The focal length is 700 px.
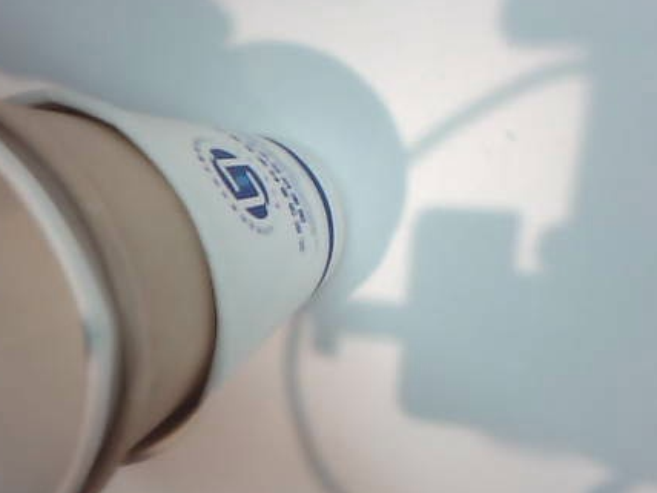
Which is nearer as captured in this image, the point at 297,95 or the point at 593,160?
the point at 593,160

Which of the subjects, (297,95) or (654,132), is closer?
(654,132)

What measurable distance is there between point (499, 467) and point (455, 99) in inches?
4.22

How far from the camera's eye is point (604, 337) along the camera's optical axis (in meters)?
0.186

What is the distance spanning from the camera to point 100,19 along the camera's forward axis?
216mm

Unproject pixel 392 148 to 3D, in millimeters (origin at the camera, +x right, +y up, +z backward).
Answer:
(18, 27, -195)

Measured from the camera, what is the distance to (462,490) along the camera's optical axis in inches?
8.19

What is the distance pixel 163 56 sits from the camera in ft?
0.694

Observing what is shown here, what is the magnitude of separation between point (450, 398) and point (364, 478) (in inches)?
1.58

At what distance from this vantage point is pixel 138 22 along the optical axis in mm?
212

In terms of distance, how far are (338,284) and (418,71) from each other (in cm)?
6.5

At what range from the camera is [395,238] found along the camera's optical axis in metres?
0.199

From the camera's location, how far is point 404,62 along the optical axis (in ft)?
0.622

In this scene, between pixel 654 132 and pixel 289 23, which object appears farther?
pixel 289 23

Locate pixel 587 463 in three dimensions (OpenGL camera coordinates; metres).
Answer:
(0.073, -0.061, -0.195)

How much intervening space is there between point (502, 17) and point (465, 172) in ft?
0.133

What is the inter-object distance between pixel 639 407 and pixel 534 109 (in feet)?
0.281

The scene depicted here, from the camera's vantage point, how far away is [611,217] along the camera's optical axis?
0.180m

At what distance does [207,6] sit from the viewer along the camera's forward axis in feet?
0.671

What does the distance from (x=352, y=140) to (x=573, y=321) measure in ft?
0.260

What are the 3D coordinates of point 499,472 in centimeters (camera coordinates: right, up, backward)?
(5.1, -6.7, -20.3)
